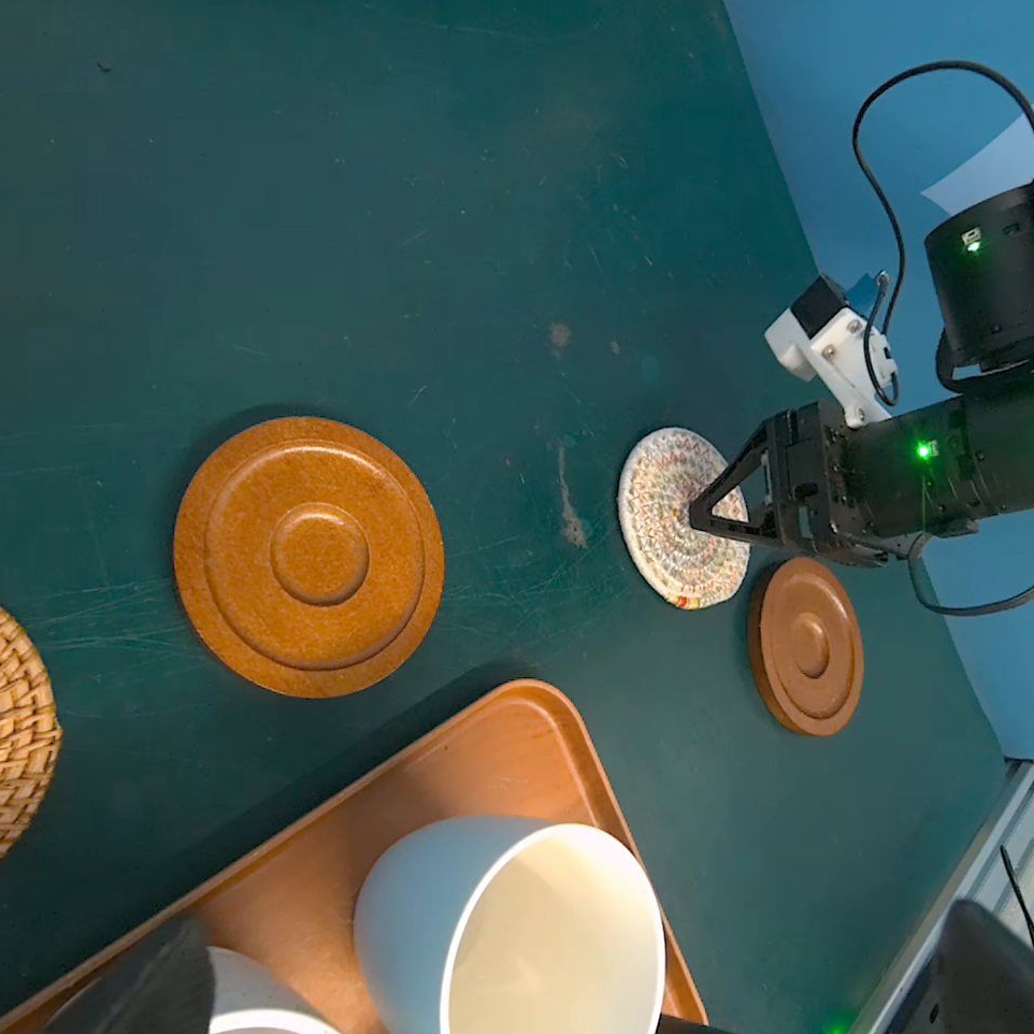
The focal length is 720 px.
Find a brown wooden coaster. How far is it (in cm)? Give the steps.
Position in the image: (311, 539)
Edges: (174, 557), (443, 557)
Span in pixels = 443 - 174 = 269 px
Actual span ≈ 10.5 cm
Distance from the camera = focal length * actual span / span in pixels = 720 * 10.5 / 269 = 28.1 cm
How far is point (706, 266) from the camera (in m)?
0.497
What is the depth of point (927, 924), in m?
0.502
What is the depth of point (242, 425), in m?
0.294
